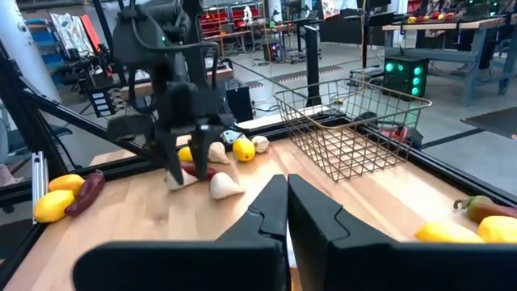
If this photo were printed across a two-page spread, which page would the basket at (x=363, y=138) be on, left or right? right
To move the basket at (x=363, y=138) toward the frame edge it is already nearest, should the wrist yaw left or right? left
